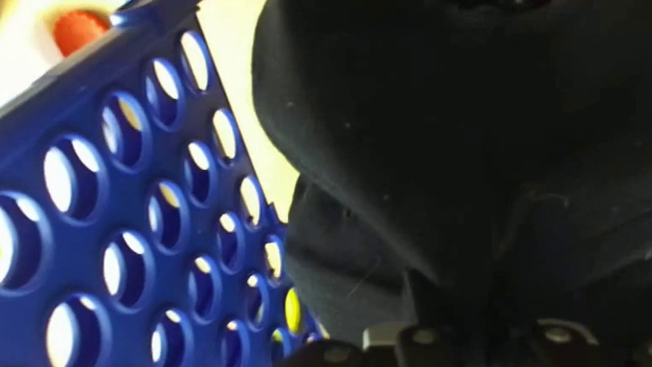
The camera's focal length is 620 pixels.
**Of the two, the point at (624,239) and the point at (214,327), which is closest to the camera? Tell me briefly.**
The point at (624,239) is in front.

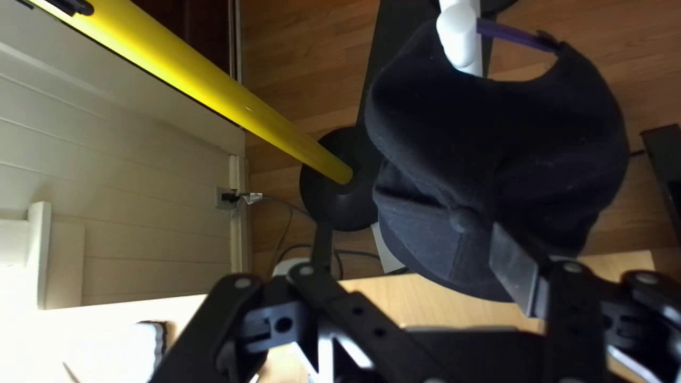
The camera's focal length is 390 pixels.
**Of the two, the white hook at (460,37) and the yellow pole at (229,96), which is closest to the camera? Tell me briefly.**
The white hook is in front.

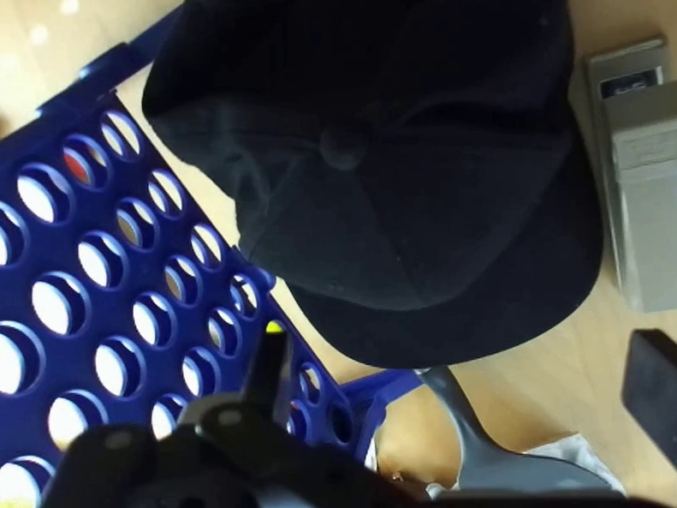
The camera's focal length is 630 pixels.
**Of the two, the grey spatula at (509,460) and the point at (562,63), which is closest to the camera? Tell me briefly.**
The point at (562,63) is in front.

